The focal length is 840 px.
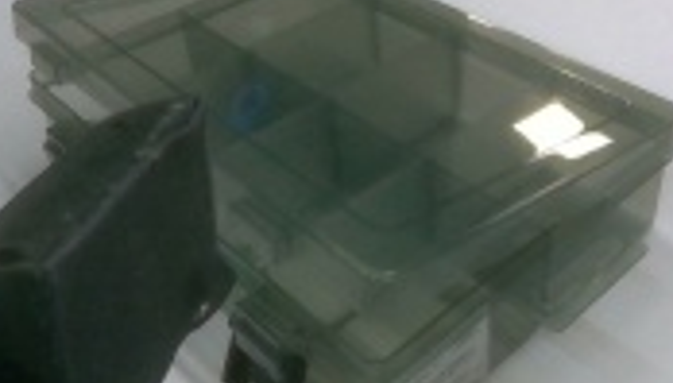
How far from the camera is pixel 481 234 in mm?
210

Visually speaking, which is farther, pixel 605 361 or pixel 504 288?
pixel 605 361

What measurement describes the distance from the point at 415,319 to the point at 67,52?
0.171 meters

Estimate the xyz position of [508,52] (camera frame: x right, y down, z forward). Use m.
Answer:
(0.064, -0.051, 0.304)

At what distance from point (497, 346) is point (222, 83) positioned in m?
0.146

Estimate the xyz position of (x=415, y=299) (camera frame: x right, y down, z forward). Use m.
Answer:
(0.019, 0.025, 0.202)

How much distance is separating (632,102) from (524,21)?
0.469ft

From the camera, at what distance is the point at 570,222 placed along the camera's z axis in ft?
0.762

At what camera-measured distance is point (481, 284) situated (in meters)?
0.217

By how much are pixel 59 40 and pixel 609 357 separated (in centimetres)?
21.3

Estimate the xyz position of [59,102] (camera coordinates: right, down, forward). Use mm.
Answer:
(-96, -32, 309)

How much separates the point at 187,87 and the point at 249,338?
11.2 cm

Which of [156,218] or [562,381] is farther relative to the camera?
[562,381]

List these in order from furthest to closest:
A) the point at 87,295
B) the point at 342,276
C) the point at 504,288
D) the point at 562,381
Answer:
the point at 562,381 > the point at 504,288 > the point at 342,276 > the point at 87,295

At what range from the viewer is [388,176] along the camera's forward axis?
281 mm

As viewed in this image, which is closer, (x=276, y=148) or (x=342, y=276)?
(x=342, y=276)

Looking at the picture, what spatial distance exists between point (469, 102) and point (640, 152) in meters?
0.100

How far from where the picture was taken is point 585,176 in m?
0.229

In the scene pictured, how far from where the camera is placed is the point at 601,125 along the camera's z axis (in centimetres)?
27.7

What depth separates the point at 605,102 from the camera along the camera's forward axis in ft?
0.908

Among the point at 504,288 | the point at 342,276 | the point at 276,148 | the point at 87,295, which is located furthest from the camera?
the point at 276,148

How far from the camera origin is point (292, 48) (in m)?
0.333

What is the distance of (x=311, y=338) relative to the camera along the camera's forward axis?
218mm
